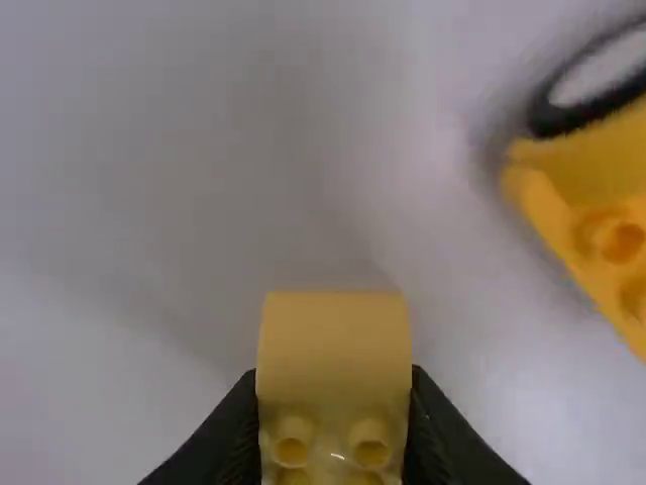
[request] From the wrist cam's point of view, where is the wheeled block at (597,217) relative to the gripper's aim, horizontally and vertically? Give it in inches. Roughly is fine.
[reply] 2 to the right, 2 up
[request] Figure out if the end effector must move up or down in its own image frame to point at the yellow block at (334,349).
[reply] up
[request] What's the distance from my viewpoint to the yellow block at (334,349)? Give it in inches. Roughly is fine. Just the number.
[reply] 3
